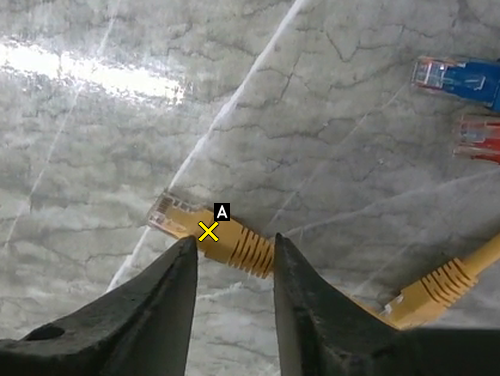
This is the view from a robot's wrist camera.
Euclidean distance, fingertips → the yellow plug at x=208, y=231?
0.9 cm

